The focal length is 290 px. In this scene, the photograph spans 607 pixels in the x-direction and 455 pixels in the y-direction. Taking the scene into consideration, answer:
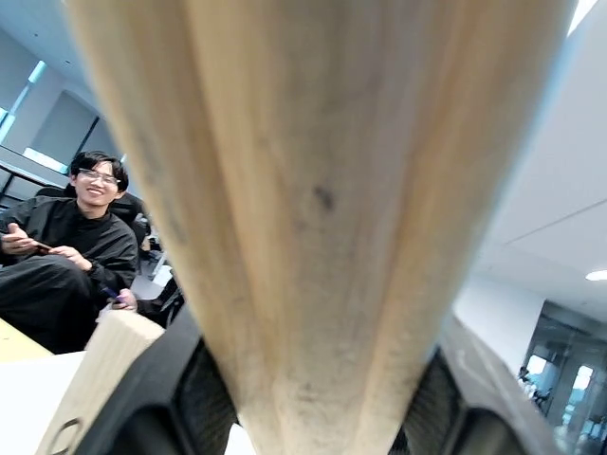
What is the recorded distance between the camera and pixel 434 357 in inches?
2.38

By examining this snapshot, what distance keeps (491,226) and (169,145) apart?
0.049 m

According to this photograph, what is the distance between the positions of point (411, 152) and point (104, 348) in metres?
0.202

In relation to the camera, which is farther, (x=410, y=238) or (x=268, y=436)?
(x=268, y=436)

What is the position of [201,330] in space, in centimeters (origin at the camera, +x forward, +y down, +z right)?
(6.0, 1.7, -2.3)

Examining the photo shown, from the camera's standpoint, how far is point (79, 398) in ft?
0.535

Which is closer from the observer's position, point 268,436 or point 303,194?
point 303,194

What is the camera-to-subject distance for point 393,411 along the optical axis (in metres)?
0.069

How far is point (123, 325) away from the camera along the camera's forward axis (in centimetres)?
17.4

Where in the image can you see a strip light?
[596, 276]

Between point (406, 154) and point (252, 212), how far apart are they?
0.076 feet

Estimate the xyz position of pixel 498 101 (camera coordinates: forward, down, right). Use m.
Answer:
(0.035, -0.018, 0.023)

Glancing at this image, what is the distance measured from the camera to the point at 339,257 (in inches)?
1.76

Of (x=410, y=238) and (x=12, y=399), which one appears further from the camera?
(x=12, y=399)

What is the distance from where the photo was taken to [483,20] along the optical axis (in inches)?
1.24

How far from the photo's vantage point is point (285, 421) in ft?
0.239

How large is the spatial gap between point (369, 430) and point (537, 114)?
75mm

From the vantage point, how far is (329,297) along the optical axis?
49 millimetres
